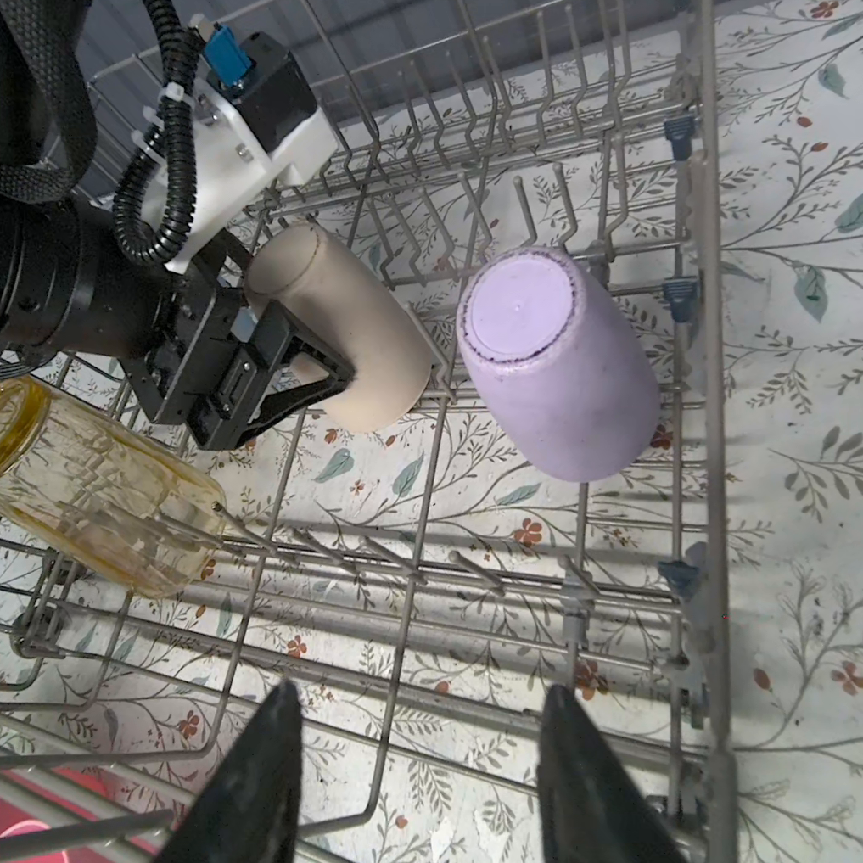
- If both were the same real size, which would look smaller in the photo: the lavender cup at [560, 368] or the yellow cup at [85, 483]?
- The yellow cup.
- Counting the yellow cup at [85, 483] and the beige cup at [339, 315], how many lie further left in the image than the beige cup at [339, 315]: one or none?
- One.
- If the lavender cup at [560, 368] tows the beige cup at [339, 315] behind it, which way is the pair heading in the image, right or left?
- Right.
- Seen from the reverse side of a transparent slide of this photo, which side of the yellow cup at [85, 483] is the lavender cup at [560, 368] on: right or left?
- Left.
